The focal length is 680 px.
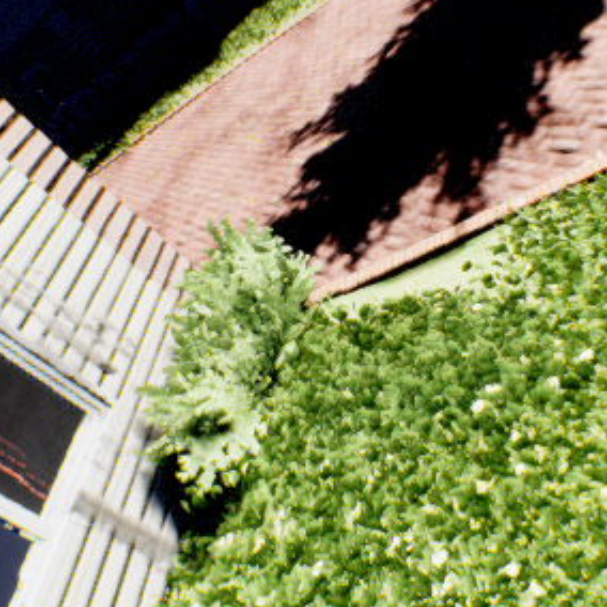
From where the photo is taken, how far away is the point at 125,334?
5.34 metres

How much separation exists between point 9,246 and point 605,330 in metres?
3.99

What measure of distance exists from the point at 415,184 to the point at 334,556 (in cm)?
413

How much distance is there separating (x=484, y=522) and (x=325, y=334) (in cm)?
272

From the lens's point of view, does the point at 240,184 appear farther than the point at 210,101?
No

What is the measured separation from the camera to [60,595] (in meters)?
4.20

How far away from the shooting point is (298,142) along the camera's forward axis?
9.65 m

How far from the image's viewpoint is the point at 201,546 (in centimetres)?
477

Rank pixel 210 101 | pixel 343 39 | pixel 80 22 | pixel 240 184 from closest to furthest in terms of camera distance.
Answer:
pixel 240 184 → pixel 343 39 → pixel 210 101 → pixel 80 22

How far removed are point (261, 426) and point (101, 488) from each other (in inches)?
43.4

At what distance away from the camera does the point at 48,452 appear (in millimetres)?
4905

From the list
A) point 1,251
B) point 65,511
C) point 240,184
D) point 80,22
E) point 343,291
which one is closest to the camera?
point 65,511

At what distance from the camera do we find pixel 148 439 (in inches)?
202

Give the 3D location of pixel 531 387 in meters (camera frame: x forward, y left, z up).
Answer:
(4.04, -1.36, -0.48)

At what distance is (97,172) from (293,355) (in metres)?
13.6

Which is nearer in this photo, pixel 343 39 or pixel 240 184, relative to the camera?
pixel 240 184

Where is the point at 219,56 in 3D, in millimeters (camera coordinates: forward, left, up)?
(16941, 2099, 6326)

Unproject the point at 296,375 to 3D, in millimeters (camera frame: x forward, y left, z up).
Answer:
(5261, 36, -508)

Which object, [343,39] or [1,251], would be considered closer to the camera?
[1,251]

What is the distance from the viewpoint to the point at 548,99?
253 inches

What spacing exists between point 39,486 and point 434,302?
307cm

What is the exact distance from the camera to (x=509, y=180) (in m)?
5.94

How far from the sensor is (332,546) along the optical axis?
3836 mm
